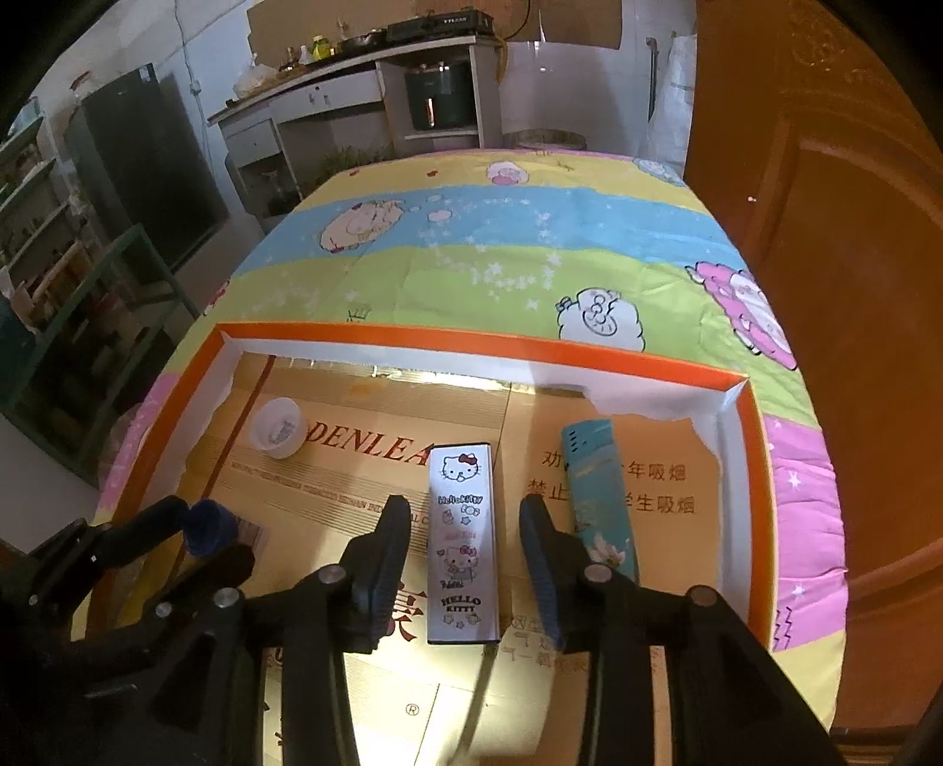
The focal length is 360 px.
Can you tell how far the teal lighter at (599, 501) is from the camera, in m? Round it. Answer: roughly 0.13 meters
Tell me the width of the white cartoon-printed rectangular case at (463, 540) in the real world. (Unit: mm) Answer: roughly 25 millimeters
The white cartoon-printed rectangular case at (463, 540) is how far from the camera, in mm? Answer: roughly 125 millimeters
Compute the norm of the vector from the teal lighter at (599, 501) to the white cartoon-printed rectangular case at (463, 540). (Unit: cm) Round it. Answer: roughly 5 centimeters
